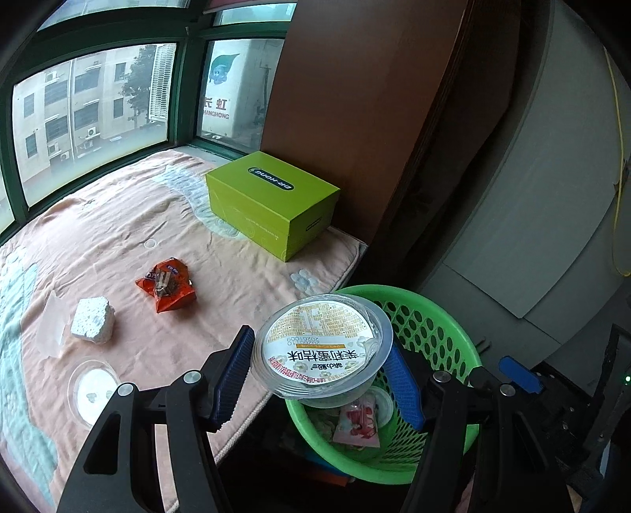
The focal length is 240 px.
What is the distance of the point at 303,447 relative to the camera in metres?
0.360

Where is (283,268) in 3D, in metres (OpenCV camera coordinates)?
(-0.049, -0.001, 0.383)

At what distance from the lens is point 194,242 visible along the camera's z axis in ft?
1.249

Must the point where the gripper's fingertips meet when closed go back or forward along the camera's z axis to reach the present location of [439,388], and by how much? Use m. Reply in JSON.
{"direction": "back", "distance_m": 0.065}

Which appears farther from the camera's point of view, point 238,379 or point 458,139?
point 458,139

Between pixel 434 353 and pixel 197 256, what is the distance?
41.2 cm

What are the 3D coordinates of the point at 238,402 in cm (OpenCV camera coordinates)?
(-8.3, 14.5, 22.7)

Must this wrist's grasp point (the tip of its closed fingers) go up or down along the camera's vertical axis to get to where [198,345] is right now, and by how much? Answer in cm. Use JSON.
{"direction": "down", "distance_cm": 5.8}

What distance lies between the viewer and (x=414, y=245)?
79.0cm

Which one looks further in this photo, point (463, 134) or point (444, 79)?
point (463, 134)

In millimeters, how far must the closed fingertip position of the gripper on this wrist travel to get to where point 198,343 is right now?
202

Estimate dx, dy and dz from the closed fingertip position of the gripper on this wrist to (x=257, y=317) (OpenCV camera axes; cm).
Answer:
(-7.6, 2.9, 18.0)

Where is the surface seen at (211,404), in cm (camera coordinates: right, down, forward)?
(-3.2, 4.2, 6.3)

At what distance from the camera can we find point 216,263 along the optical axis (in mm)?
359

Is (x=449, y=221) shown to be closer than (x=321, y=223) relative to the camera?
No

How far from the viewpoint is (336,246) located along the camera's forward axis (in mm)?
444

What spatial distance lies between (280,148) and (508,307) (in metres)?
0.798

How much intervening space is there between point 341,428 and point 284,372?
33.1 cm

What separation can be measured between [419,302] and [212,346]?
0.970ft

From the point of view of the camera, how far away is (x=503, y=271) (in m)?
0.548

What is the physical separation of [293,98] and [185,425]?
1.609ft

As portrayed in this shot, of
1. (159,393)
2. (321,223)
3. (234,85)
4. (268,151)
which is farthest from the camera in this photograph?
(234,85)

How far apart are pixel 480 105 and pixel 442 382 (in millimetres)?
719

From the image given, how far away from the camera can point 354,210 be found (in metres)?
0.455

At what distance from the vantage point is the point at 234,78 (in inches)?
28.56

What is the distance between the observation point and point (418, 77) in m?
0.263

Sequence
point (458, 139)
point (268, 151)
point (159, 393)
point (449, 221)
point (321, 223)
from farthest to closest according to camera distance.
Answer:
1. point (449, 221)
2. point (458, 139)
3. point (268, 151)
4. point (321, 223)
5. point (159, 393)
